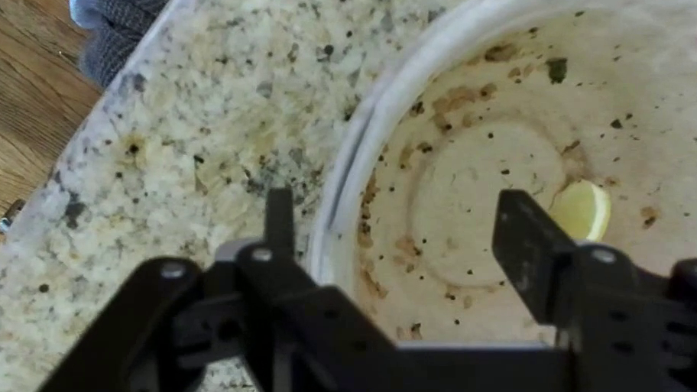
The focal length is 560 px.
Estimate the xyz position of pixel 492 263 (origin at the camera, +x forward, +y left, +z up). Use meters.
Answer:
(0.282, -0.070, -0.033)

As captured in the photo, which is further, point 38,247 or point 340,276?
point 38,247

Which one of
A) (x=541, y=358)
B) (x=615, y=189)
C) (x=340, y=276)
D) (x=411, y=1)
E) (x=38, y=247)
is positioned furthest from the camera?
(x=615, y=189)

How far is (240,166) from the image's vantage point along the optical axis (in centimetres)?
23.7

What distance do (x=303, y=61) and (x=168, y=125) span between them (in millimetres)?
62

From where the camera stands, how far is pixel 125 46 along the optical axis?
12.00 inches

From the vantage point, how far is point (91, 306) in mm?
229

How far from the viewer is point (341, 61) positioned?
241 millimetres

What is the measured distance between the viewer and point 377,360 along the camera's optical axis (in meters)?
0.08

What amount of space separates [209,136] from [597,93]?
0.549ft

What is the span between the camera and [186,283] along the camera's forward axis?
10.8cm

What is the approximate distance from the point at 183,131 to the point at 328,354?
16.1cm

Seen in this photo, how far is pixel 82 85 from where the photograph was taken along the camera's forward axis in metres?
1.05

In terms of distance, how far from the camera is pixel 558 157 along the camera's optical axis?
273 mm

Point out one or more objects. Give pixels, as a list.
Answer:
- yellow lemon slice (584,209)

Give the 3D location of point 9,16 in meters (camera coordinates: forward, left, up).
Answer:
(0.974, 0.626, 0.332)

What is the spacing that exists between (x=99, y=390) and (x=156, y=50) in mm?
165

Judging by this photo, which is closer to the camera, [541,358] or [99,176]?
[541,358]
